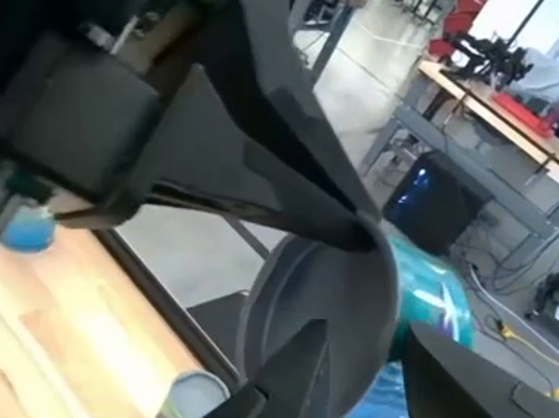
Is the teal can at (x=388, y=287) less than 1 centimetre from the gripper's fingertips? No.
